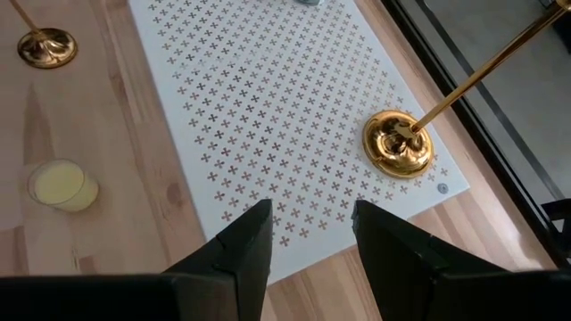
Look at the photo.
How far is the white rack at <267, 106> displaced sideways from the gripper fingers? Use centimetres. left 3.0cm
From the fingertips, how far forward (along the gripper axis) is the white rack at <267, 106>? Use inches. 6.2in
